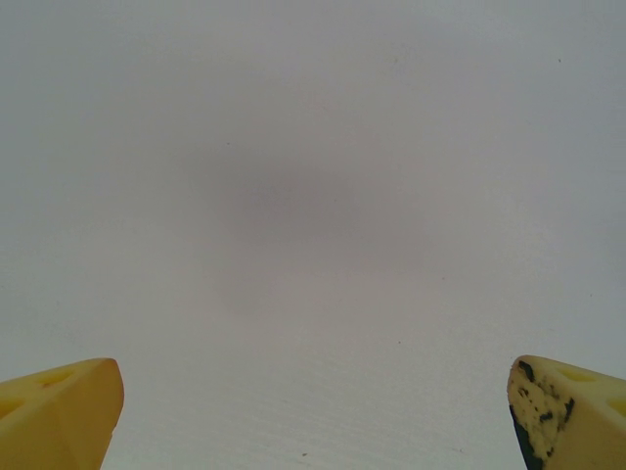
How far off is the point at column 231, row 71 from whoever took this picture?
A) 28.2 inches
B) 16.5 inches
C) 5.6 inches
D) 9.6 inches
D
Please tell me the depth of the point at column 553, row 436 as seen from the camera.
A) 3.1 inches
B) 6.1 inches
A
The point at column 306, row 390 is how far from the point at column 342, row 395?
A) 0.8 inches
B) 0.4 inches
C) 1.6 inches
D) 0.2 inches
A
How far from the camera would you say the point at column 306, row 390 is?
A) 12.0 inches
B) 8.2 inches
B
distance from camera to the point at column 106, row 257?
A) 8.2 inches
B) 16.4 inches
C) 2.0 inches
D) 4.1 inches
A
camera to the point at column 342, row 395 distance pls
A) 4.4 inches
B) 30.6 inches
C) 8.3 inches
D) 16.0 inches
C
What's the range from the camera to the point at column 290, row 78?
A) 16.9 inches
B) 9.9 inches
B
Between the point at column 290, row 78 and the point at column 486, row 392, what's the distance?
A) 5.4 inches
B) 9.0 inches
B
